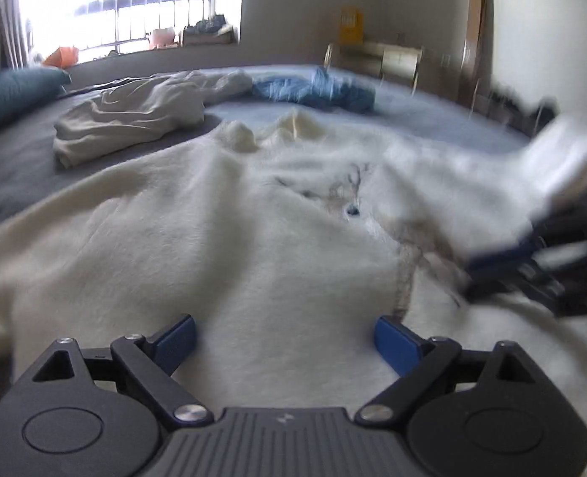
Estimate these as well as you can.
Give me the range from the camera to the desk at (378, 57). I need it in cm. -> ~166.2 centimeters
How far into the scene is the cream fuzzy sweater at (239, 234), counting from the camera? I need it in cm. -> ~19.6 centimeters
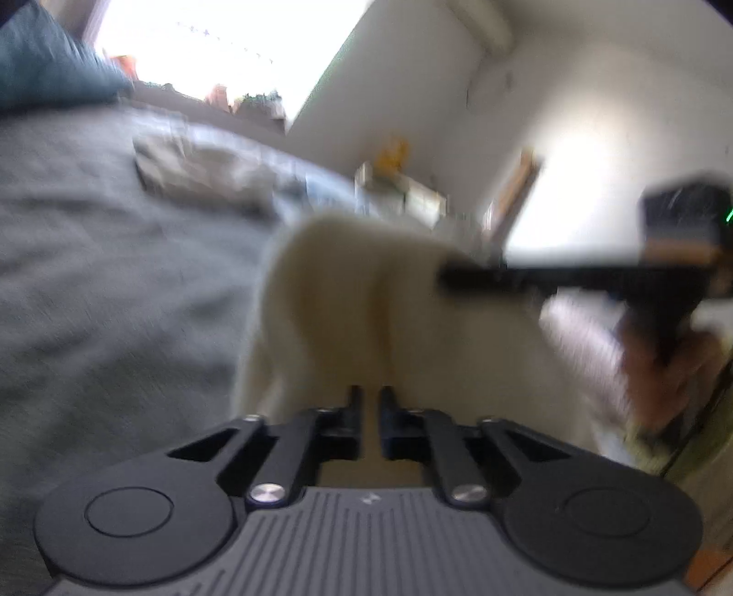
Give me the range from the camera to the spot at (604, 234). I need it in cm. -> ~164.5 centimeters
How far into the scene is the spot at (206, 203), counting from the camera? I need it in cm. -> ~44.2 centimeters
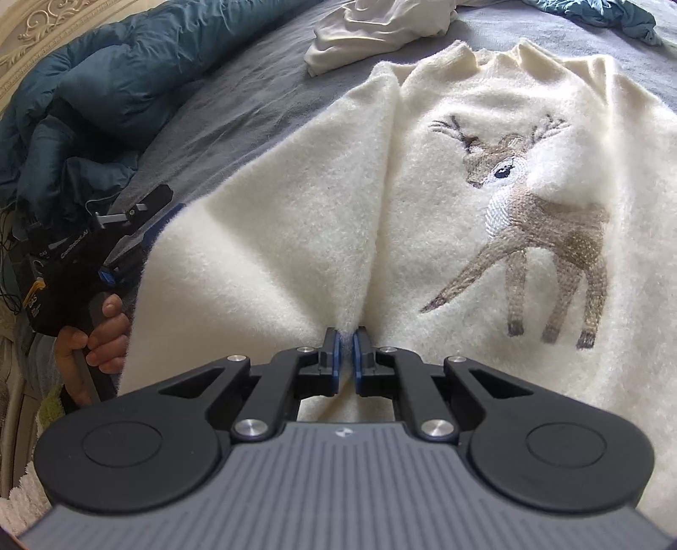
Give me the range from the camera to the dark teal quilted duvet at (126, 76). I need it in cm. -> ~48.7 centimeters
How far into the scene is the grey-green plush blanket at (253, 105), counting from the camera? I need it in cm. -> ~42.2 centimeters
